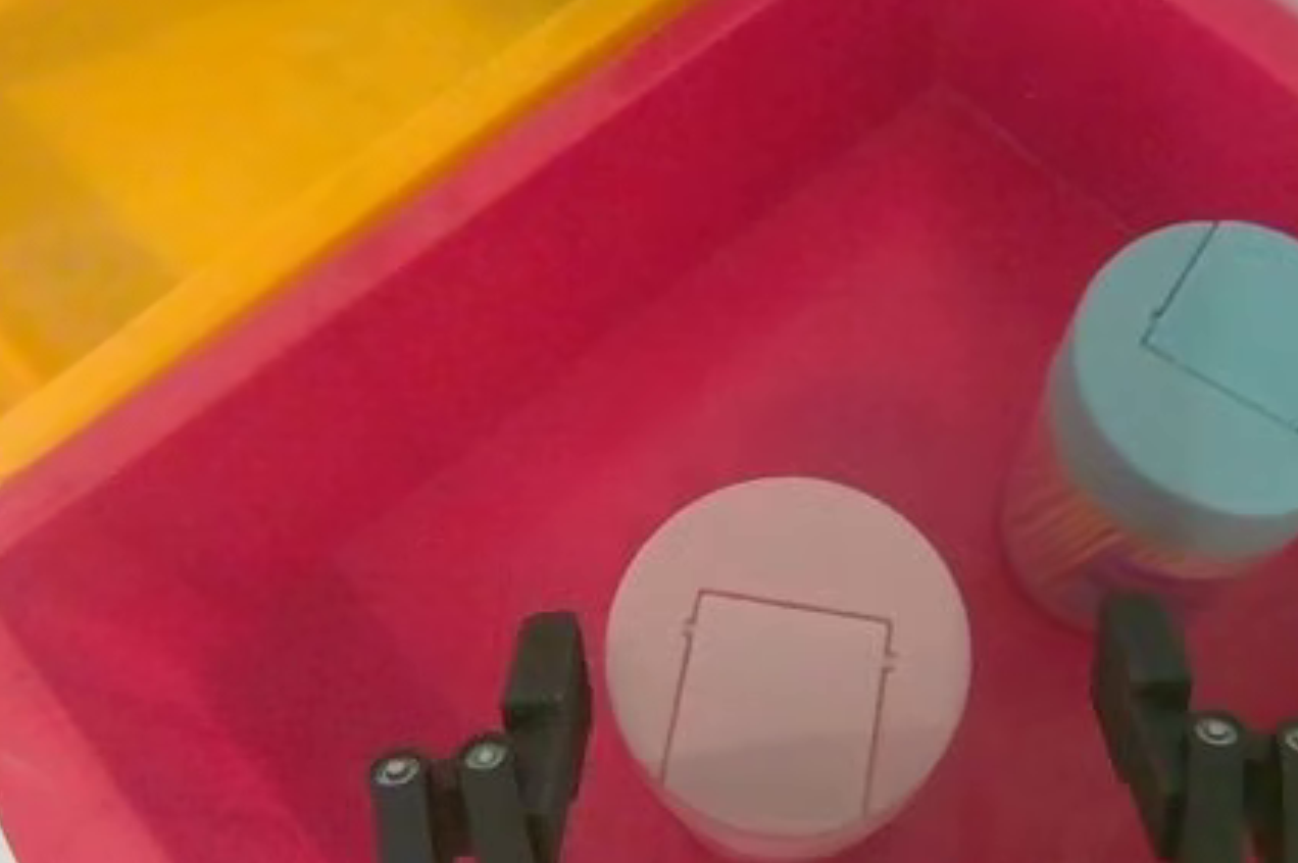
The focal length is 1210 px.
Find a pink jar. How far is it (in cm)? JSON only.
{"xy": [788, 668], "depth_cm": 15.9}
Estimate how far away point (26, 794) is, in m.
0.165
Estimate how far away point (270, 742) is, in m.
0.234
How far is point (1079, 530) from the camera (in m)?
0.201
